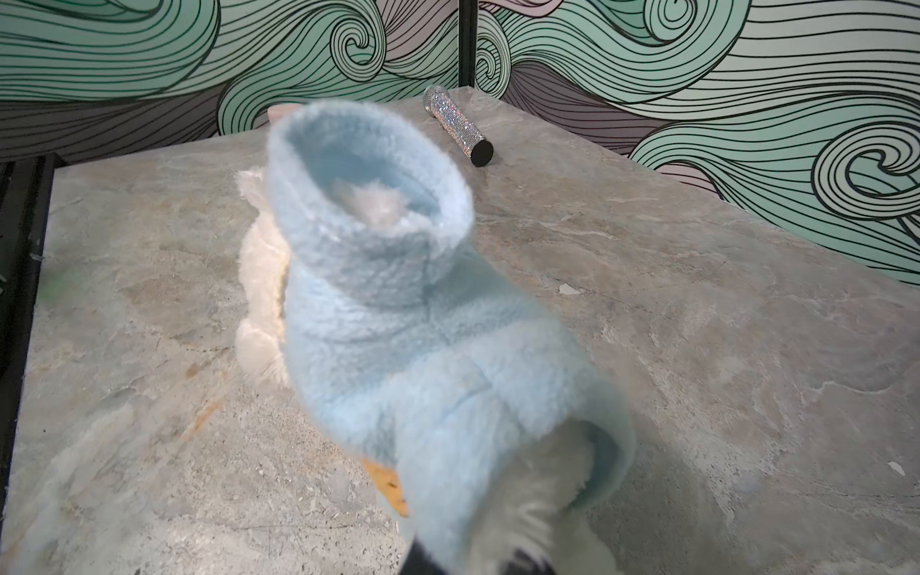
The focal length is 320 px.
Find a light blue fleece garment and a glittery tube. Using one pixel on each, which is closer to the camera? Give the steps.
Light blue fleece garment: at (436, 370), depth ≈ 6.3 cm
Glittery tube: at (442, 109), depth ≈ 55.2 cm
Comparison: 6.3 < 55.2
Closer: light blue fleece garment
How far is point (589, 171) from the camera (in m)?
0.496
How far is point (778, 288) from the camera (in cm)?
33.8
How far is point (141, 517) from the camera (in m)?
0.185
